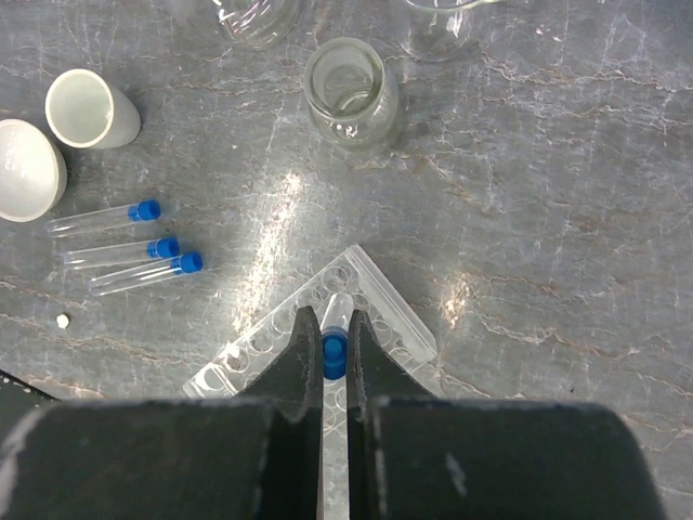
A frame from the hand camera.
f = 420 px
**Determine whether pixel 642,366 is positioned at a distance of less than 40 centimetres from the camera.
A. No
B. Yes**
B.

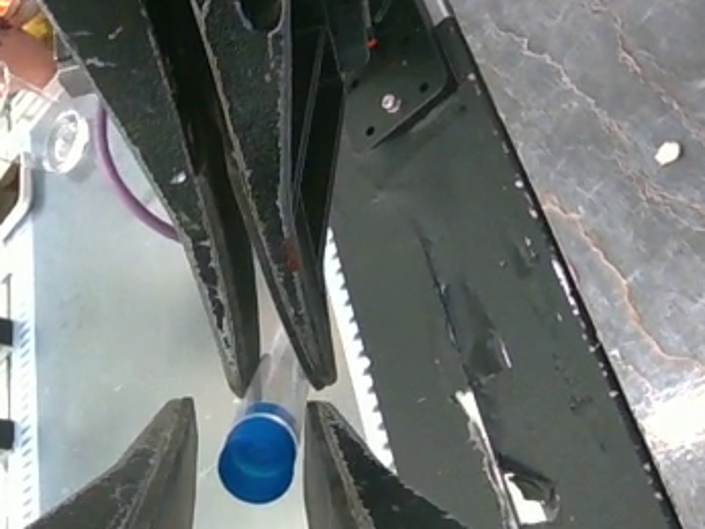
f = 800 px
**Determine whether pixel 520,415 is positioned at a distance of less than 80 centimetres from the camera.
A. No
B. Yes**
B.

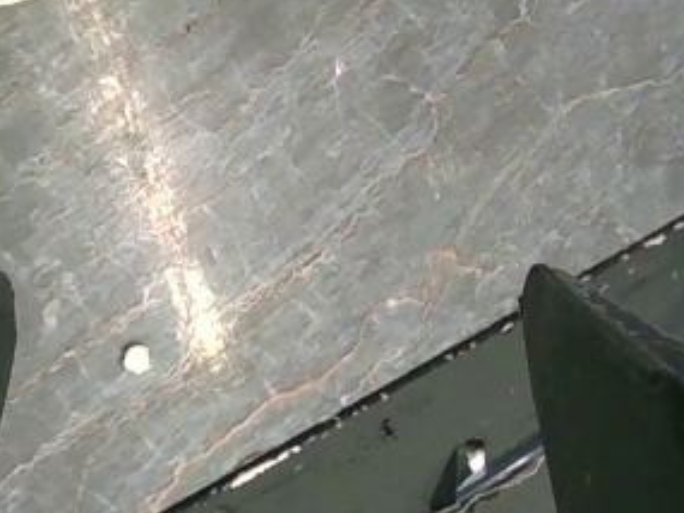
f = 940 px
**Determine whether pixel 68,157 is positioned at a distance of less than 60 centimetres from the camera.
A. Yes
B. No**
A.

